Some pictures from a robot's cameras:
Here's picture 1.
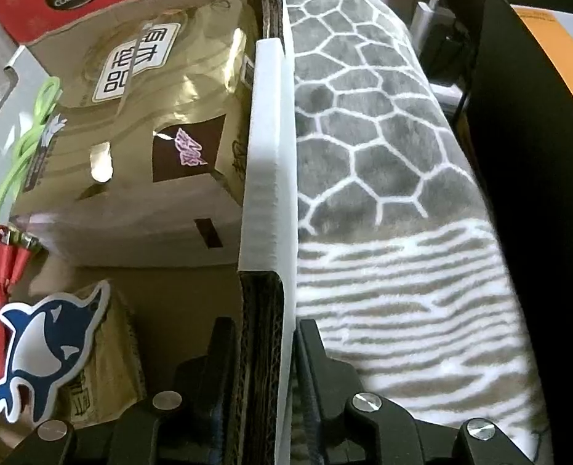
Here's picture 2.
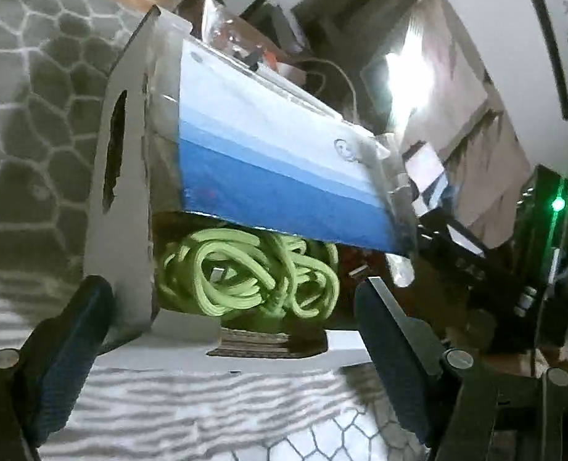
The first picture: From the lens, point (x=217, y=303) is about 14.7 cm away.
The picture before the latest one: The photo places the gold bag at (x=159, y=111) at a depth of 11.7 cm.
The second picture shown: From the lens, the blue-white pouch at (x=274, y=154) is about 18.7 cm away.
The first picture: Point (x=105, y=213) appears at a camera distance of 12.0 cm.
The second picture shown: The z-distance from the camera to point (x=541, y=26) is 127.0 cm.
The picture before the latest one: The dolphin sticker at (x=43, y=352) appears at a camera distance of 11.7 cm.
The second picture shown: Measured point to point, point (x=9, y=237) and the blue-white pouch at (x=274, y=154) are 13.2 cm apart.
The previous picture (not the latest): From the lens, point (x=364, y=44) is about 21.5 cm away.
